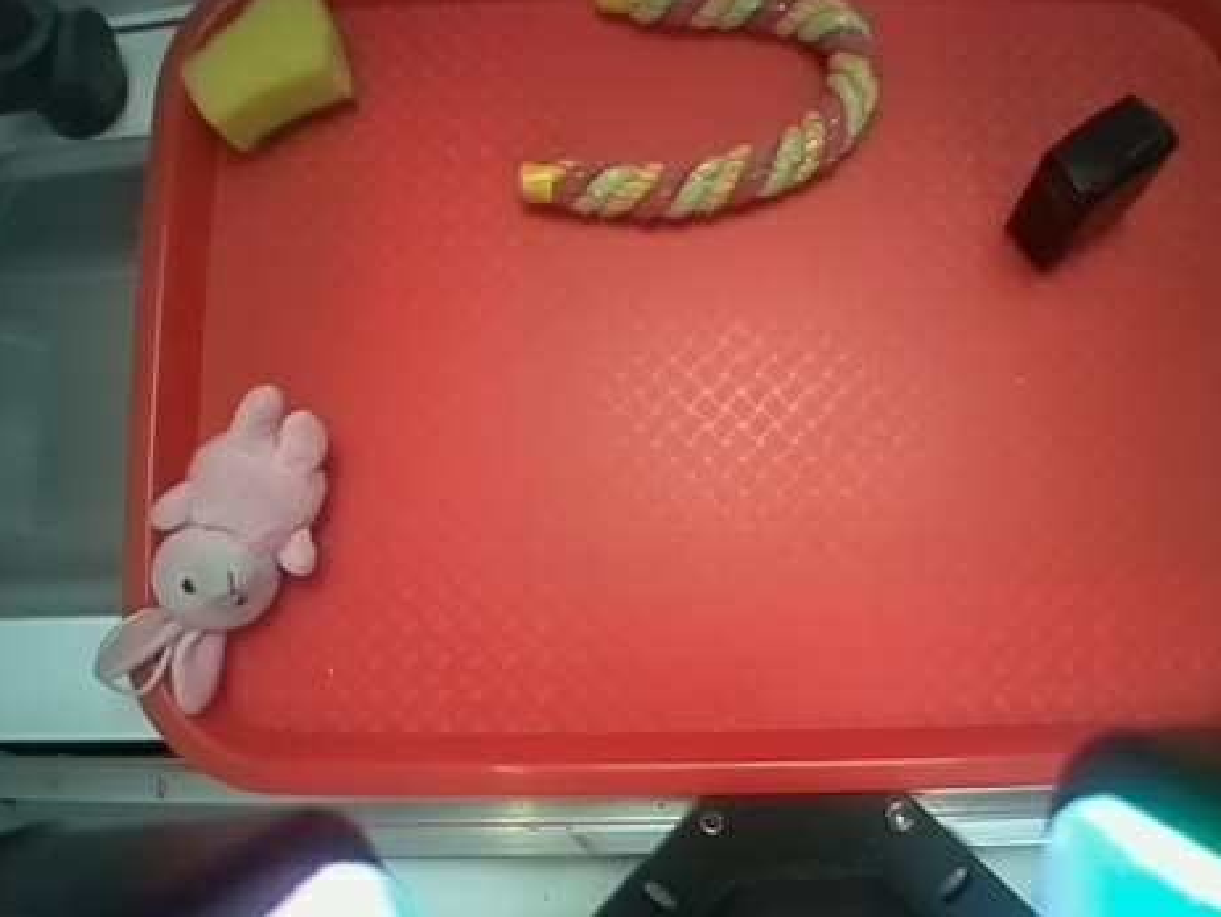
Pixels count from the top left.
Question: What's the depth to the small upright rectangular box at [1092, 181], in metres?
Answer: 0.261 m

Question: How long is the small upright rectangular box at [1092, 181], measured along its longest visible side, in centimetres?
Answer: 5.8 cm

